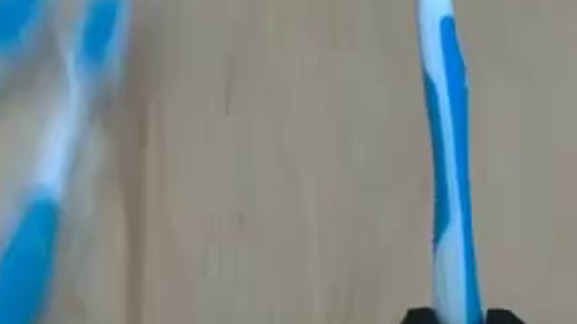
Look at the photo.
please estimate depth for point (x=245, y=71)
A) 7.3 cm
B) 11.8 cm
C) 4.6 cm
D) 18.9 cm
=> D)
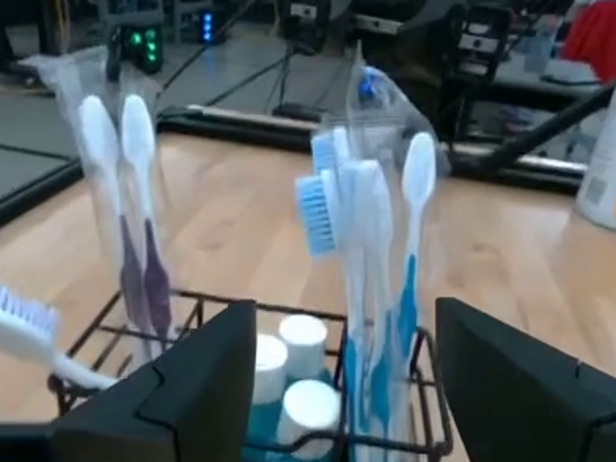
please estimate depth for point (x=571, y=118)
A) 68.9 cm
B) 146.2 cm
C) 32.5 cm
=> A)
